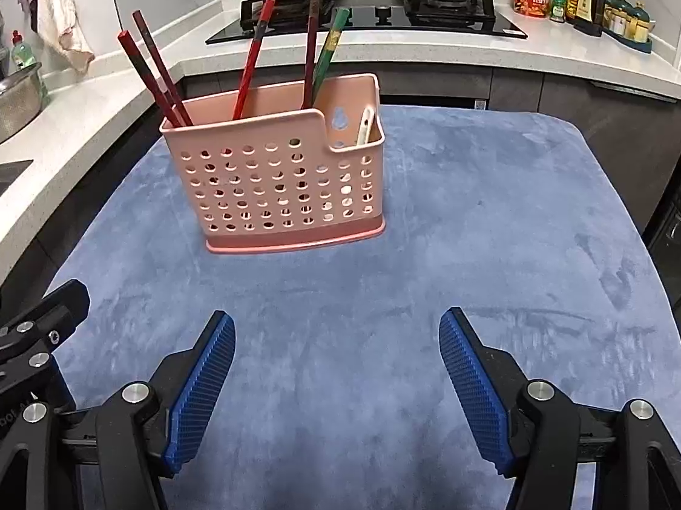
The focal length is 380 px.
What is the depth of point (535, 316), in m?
0.29
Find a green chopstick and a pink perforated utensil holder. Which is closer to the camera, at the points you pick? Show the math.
Green chopstick: at (339, 20), depth: about 28.0 cm
Pink perforated utensil holder: at (275, 178), depth: about 31.6 cm
Compare the depths: 28.0 < 31.6
Answer: green chopstick
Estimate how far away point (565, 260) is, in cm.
33.0
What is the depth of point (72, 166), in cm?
46.1
